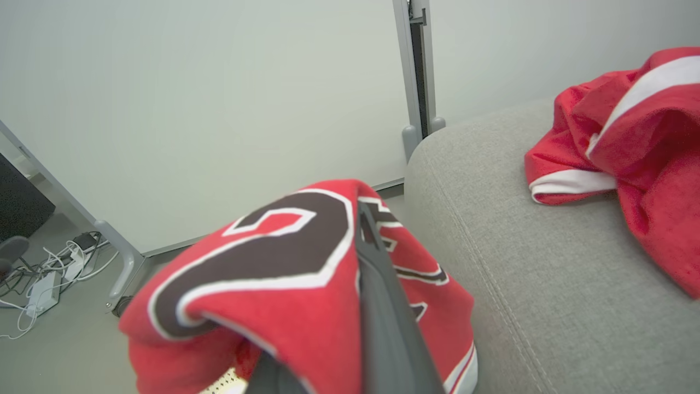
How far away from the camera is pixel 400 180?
0.82 m

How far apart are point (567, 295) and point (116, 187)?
3.171 feet

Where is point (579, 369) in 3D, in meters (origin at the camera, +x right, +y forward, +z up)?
(0.149, 0.162, -0.112)

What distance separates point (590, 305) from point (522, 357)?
60mm

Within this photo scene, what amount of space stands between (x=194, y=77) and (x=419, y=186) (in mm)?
548

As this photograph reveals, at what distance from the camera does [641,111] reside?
167mm

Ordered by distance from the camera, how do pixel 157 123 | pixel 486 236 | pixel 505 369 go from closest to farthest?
pixel 505 369 < pixel 486 236 < pixel 157 123

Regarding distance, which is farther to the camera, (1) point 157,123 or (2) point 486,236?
(1) point 157,123

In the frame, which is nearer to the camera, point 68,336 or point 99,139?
point 99,139

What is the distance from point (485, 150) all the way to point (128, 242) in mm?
1033

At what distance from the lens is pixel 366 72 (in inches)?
24.70

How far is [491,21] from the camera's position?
0.58 meters

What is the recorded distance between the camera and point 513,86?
68.0cm

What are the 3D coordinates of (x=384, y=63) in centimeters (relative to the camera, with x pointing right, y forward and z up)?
(8.6, 61.9, 30.7)

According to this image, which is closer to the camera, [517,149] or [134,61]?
[517,149]

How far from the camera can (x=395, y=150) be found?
2.485 ft

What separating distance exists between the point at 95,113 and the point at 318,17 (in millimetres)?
561

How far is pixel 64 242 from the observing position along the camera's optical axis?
1.28 meters

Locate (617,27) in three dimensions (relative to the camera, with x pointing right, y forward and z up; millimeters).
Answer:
(651, 596, 403)

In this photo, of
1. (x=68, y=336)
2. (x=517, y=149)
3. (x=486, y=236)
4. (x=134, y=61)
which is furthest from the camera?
(x=68, y=336)

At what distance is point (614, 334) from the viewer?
0.536ft

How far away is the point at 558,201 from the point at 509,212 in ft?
0.14

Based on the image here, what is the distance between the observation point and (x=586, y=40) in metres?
0.61
